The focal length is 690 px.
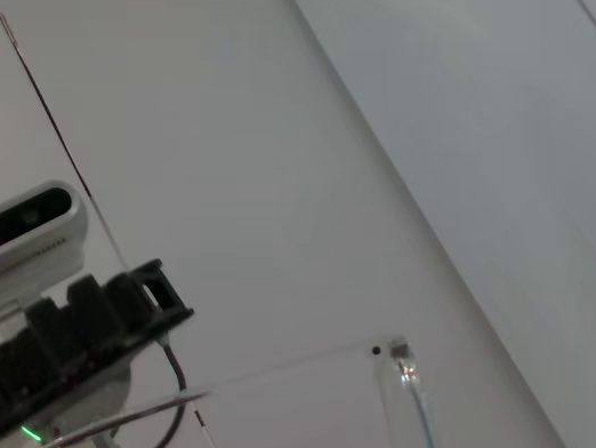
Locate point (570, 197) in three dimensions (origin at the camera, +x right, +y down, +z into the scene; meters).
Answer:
(0.237, -0.023, 0.613)

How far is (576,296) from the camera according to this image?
665 millimetres

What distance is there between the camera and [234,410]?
71.0 centimetres

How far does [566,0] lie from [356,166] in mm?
329

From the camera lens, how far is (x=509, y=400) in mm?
797

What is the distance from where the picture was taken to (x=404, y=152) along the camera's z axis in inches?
31.37

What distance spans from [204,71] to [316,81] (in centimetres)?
13.3

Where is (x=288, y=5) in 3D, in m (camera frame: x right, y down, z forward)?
(-0.012, -0.264, 0.846)

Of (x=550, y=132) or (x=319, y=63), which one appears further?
(x=319, y=63)

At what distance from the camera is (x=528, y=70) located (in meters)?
0.59

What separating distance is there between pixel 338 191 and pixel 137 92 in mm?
253

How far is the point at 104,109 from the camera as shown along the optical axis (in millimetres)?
763

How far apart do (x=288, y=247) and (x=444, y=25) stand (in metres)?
0.28

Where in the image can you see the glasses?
(415, 423)

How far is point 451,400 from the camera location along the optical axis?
783 millimetres

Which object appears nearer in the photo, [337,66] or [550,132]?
[550,132]

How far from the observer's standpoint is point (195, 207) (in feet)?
2.50
